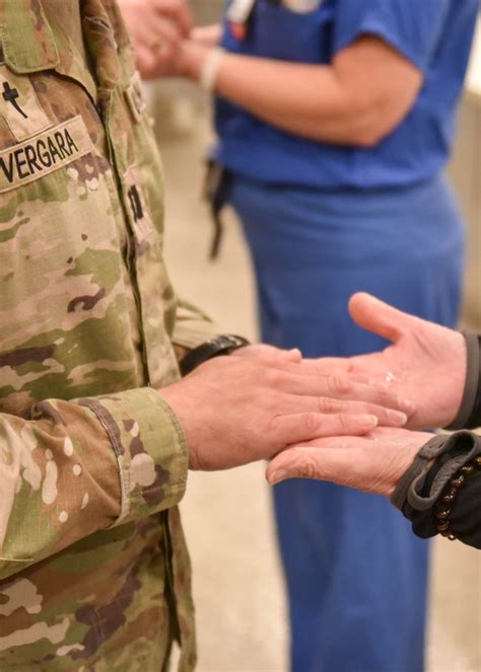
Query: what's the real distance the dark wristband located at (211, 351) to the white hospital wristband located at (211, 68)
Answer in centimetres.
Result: In the real scene, the dark wristband located at (211, 351) and the white hospital wristband located at (211, 68) are separated by 62.9 cm, point to point.
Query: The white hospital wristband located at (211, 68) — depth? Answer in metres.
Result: From the lens, the white hospital wristband located at (211, 68) is about 2.007 m away.
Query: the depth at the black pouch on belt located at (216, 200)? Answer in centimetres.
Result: The estimated depth of the black pouch on belt located at (216, 200) from the camera is 213.5 cm.
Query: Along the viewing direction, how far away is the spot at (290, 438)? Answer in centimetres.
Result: The range from the camera to the spot at (290, 438) is 138.5 cm.
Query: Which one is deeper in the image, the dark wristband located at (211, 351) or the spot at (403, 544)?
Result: Of the two, the spot at (403, 544) and the dark wristband located at (211, 351), the farther is the spot at (403, 544).
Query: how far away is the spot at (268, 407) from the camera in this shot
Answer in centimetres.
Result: From the viewpoint of this photo, the spot at (268, 407) is 138.2 cm away.
